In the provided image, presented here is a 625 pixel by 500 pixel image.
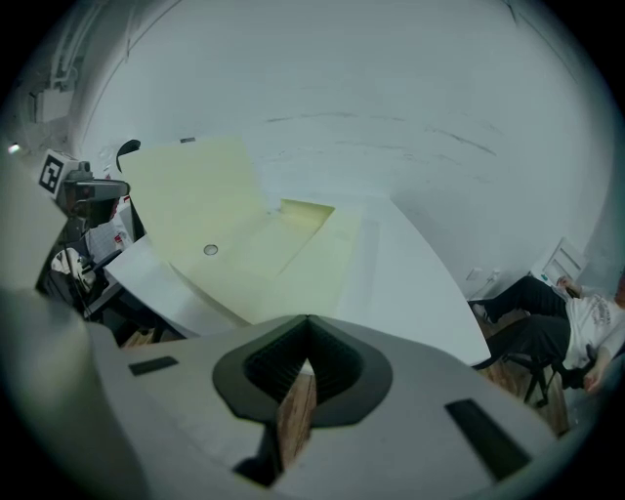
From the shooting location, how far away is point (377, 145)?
0.46 meters

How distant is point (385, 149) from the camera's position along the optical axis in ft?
1.52

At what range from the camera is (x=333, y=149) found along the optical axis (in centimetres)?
49.9

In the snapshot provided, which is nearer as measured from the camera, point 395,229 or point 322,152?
point 395,229

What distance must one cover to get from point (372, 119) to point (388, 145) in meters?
0.11

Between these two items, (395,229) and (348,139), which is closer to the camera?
(395,229)

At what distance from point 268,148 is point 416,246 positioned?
628 millimetres

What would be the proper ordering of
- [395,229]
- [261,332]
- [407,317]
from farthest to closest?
[395,229]
[407,317]
[261,332]

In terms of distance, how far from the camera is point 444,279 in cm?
20.9

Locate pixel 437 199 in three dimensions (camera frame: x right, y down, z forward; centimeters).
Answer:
(55.8, -21.1, 51.7)

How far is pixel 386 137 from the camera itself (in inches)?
17.14

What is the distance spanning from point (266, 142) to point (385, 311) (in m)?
0.68

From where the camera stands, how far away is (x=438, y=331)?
141 millimetres

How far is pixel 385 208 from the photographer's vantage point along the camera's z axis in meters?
0.47

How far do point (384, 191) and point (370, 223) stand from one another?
0.28 metres

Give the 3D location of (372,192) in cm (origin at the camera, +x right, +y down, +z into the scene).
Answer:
(25.4, -22.8, 56.8)

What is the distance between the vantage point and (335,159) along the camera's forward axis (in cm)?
51.9

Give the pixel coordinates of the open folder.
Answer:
[284,255]
